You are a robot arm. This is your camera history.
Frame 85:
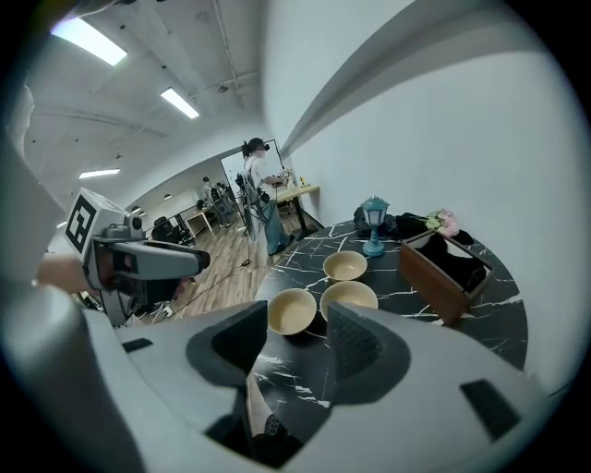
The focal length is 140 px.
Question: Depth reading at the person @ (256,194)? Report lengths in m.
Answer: 1.507 meters.

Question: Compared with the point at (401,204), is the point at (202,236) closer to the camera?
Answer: No.

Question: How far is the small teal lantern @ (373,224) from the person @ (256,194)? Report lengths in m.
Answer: 1.382 meters.

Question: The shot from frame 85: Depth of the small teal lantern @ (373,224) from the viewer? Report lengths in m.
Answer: 0.375 meters.

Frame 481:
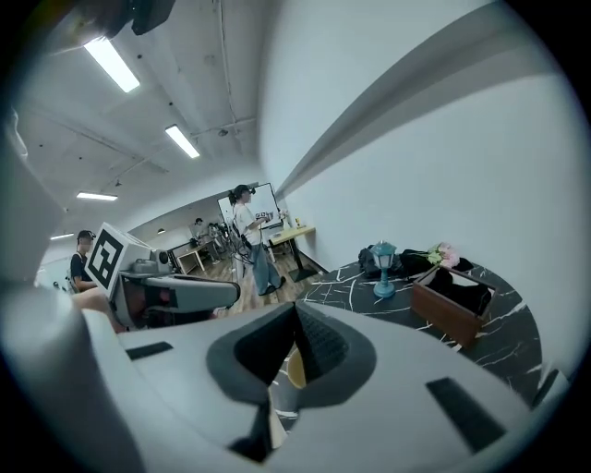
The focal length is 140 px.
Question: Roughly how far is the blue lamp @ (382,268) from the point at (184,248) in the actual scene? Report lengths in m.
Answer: 5.105 meters.

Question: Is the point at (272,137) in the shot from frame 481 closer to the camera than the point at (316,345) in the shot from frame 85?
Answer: No.

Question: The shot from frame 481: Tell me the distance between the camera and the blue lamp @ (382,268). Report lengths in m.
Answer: 0.399 meters.

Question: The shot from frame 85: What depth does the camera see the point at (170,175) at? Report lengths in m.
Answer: 2.983 meters.

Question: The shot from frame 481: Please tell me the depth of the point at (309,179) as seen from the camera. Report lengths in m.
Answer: 1.522 meters.

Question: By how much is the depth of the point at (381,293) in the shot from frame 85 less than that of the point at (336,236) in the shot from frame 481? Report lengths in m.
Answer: 1.073 meters.

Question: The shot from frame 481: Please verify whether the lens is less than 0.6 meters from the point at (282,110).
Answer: No.

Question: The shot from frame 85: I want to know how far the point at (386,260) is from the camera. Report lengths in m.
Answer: 0.377 meters.

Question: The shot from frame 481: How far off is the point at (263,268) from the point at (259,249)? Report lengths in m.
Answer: 0.274 meters.

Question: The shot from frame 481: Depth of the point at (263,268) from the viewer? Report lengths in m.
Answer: 1.796 meters.

